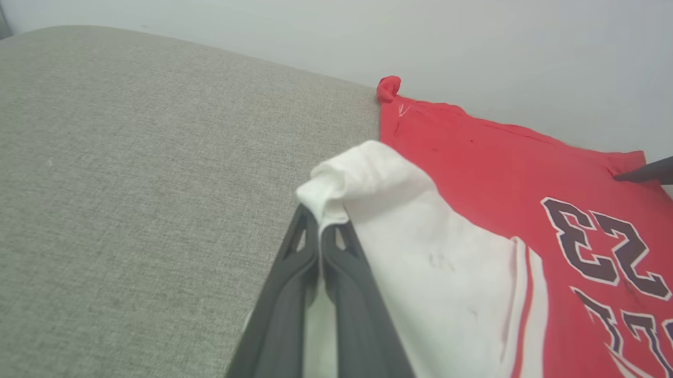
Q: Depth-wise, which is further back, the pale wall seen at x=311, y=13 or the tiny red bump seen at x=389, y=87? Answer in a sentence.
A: My answer is the pale wall.
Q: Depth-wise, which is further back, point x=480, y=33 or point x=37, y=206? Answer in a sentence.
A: My answer is point x=480, y=33.
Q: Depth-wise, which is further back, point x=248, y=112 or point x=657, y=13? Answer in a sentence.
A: My answer is point x=657, y=13.
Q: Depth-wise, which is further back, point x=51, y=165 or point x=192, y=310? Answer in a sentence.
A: My answer is point x=51, y=165.
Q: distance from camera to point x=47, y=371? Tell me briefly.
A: Around 120 millimeters.
